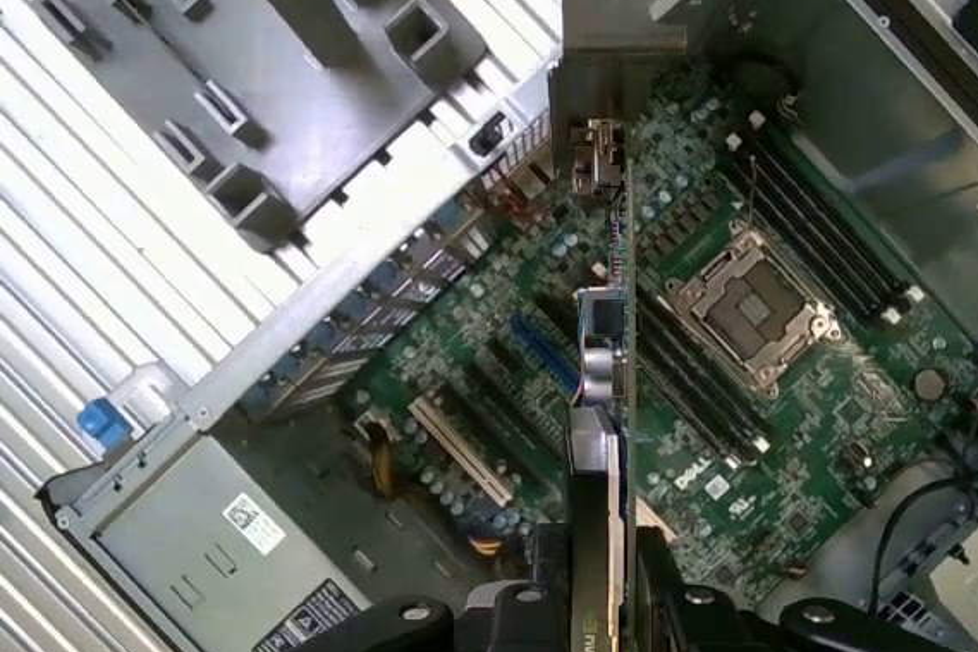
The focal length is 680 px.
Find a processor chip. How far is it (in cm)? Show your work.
Pixel: (746, 303)
Endpoints: (710, 263), (796, 358)
Apparent span = sqrt((796 - 710)^2 + (358 - 263)^2) = 128 px
True span: about 8.1 cm
Distance = focal length * true span / apparent span = 680 * 8.1 / 128 = 43.0 cm
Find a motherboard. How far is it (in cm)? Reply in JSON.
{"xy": [803, 372], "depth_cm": 43.3}
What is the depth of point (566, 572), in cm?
13.6
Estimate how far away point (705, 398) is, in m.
0.432
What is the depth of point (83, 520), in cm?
28.2
